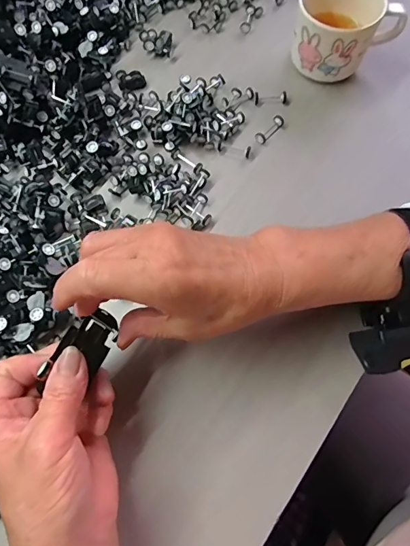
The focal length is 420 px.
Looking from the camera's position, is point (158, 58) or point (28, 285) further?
point (158, 58)

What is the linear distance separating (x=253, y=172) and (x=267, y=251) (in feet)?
0.443

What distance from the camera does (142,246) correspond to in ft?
0.751

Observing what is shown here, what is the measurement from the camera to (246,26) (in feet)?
1.383

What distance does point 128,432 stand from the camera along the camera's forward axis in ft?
0.973

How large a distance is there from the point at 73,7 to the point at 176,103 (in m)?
0.171

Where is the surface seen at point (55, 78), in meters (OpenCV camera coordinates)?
(-0.136, -0.177, 0.367)

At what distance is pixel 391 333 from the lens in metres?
0.280

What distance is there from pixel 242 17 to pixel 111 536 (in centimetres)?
46.5

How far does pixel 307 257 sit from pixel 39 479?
0.626 ft

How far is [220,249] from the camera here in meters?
0.247

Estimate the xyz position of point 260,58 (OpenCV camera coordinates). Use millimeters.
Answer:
(56, -220, 418)

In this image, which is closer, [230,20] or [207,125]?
[207,125]

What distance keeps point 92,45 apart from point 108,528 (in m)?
0.400

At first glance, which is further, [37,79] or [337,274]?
[37,79]

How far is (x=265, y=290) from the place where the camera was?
0.247 metres

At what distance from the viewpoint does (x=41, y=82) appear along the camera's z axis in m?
0.357

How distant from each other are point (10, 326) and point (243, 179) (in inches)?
8.84

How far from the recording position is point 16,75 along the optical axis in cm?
34.7

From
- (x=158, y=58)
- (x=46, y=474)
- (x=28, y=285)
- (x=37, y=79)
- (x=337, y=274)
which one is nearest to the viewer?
(x=46, y=474)

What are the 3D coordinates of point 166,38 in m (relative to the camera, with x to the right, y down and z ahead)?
(-0.039, -0.238, 0.409)

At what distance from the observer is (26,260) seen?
1.060 feet

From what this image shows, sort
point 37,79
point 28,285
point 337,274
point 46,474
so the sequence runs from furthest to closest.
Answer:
point 37,79, point 28,285, point 337,274, point 46,474
